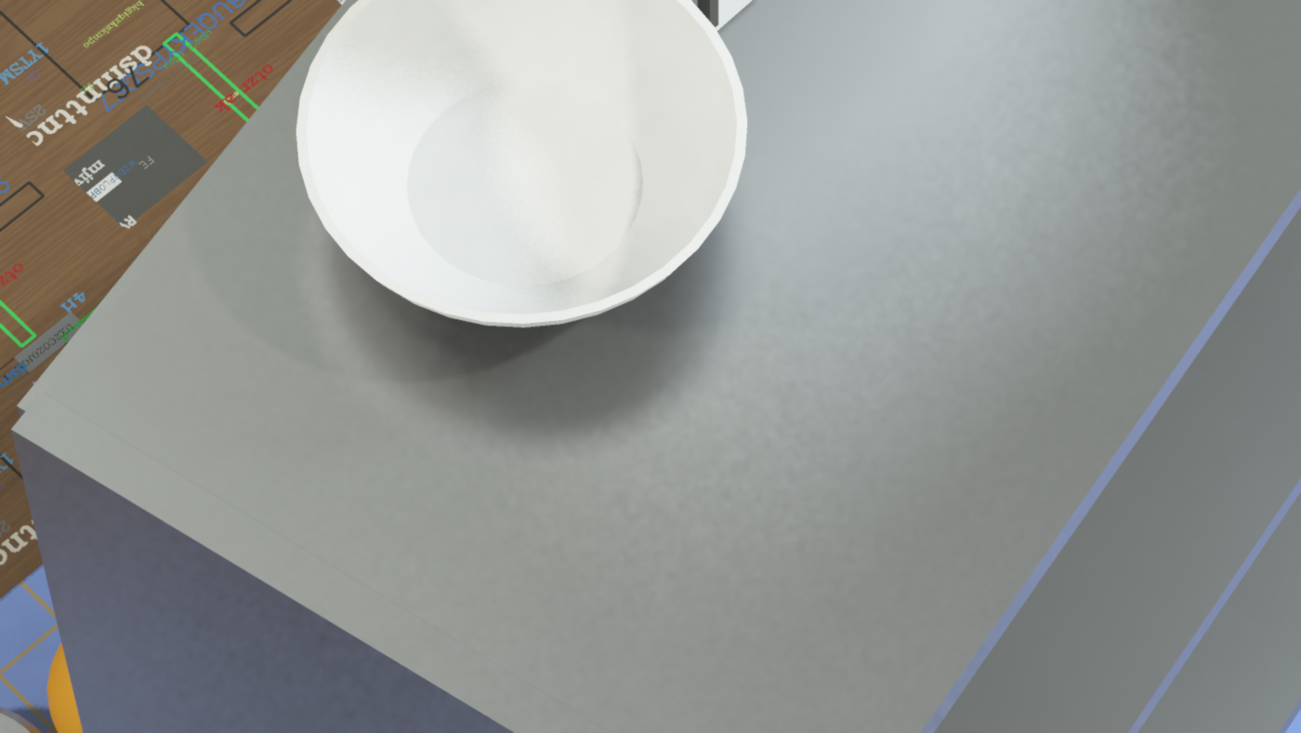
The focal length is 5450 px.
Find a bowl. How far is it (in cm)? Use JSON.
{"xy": [521, 150], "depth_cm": 164.2}
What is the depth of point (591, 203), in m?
1.633
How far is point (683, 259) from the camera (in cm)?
158.6
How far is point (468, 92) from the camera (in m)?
1.652
